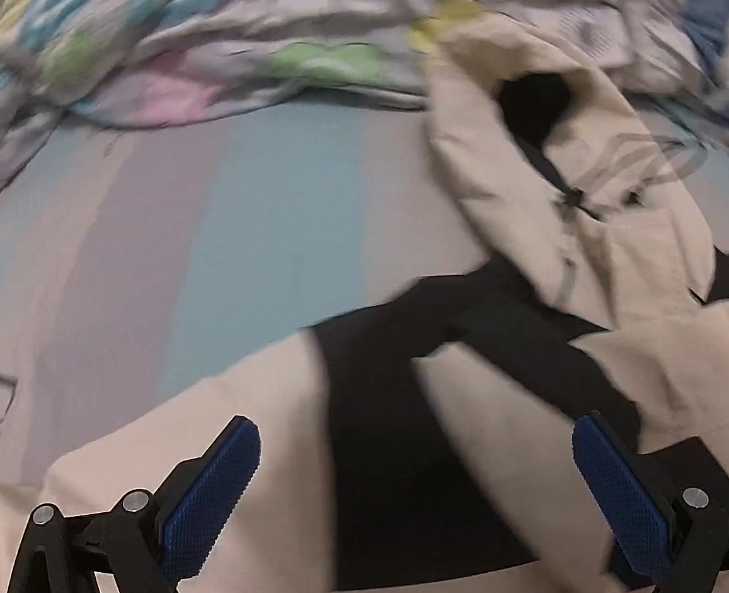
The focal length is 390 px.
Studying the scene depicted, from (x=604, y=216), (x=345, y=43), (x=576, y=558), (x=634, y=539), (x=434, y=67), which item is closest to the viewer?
(x=634, y=539)

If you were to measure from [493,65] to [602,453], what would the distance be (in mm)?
317

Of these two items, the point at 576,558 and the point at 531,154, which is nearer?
the point at 576,558

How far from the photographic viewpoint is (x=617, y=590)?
12.4cm

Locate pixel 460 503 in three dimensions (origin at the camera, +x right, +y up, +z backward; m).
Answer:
(0.045, -0.103, -0.170)

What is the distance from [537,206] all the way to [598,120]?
0.184 metres

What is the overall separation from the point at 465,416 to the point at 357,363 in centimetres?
6.3

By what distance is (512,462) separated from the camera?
169 millimetres

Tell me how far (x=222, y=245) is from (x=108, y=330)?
0.122 m

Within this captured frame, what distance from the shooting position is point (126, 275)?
0.977 ft

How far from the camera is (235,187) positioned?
34.4cm

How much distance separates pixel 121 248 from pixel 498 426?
0.347m

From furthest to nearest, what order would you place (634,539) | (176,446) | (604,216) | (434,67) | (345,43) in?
(345,43) > (434,67) > (604,216) > (176,446) > (634,539)

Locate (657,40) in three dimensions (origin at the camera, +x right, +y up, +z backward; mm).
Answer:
(349, 335, -302)

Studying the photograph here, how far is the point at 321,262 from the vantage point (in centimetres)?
29.0

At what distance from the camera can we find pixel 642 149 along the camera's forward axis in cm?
30.5

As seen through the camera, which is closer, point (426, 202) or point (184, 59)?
point (426, 202)

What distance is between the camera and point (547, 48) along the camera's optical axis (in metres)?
0.241

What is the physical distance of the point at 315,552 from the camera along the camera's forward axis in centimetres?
16.2

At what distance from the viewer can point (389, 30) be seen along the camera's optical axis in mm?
342

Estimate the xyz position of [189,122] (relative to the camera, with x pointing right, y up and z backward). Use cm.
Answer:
(-22.2, 21.5, -41.5)

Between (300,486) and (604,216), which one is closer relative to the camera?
(300,486)

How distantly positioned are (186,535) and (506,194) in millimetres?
274
